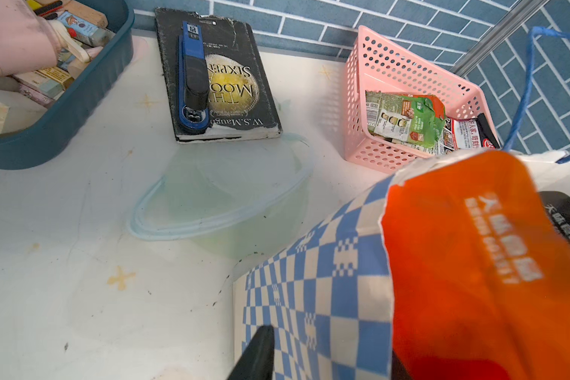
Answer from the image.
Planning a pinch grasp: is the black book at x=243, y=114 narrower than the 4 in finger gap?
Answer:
No.
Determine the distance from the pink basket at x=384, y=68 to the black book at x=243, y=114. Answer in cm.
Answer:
Approximately 34.5 cm.
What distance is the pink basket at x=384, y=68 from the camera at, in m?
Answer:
0.557 m.
